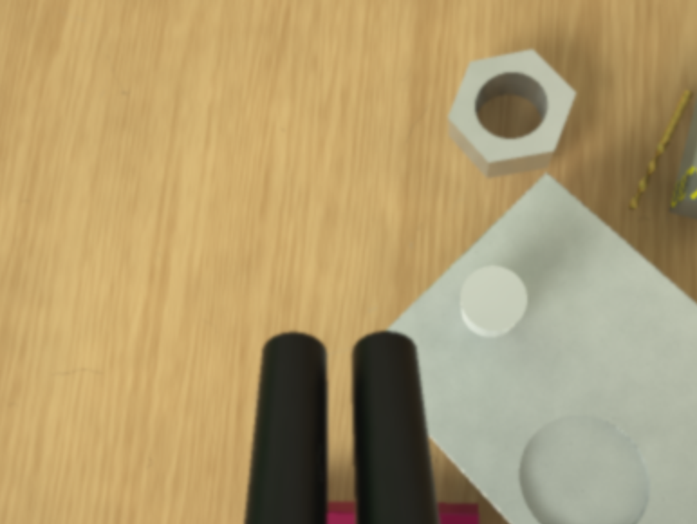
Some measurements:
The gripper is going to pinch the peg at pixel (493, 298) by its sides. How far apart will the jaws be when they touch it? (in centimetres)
1.7

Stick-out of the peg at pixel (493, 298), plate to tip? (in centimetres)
3.0

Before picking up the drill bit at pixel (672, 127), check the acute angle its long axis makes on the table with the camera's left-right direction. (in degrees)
62

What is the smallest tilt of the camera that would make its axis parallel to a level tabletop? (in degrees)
77

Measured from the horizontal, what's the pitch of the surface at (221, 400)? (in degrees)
0

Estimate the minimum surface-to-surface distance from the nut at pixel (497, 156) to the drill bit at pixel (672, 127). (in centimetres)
3.1

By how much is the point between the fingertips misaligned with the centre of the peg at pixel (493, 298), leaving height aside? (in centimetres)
3.4

